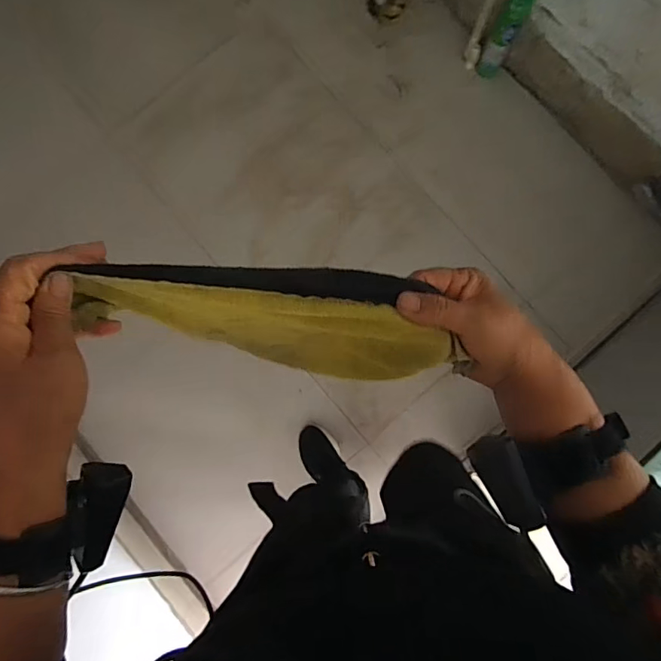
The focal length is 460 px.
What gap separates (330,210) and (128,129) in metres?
0.66

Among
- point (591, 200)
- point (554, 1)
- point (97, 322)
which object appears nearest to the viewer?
point (97, 322)

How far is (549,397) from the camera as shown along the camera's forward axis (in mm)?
338

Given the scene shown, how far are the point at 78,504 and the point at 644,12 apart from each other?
1420 millimetres

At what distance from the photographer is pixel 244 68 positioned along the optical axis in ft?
4.62

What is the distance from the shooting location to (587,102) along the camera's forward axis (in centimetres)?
129.9

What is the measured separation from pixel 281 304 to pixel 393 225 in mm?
1055

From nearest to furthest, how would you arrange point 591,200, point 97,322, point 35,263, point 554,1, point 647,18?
point 35,263 → point 97,322 → point 647,18 → point 554,1 → point 591,200

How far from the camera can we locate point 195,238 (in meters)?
1.34

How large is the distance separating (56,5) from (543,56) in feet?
5.33

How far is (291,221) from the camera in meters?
1.32

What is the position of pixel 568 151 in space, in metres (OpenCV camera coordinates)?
(0.700, -0.525, 1.365)

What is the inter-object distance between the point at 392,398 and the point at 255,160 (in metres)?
0.78

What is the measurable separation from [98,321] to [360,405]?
103.0 cm

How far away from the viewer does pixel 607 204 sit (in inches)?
53.62

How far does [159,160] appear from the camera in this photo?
4.511ft

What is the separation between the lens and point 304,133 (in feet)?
4.53

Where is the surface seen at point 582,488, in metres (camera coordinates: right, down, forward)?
(0.179, 0.113, 0.330)

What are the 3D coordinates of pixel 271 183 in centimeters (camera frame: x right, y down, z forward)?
(-17.0, -42.3, 133.4)

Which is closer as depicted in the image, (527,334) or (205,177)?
(527,334)

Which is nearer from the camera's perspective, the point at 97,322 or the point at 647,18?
the point at 97,322

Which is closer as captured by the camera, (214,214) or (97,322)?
(97,322)

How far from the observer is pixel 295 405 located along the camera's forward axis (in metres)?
1.29
